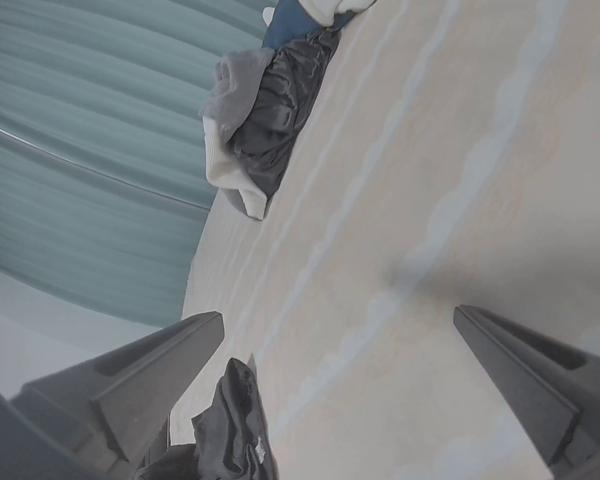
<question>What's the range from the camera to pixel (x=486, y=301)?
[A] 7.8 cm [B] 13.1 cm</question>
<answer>A</answer>
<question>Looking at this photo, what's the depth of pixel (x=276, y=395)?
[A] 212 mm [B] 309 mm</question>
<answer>A</answer>
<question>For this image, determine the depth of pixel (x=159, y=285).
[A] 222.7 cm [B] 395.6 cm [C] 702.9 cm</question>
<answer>A</answer>
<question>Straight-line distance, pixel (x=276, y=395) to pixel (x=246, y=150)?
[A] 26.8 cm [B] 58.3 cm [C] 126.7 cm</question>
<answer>A</answer>
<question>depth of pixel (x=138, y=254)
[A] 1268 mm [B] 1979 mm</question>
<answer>B</answer>
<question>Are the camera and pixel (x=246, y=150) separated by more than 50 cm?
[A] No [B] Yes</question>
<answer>A</answer>
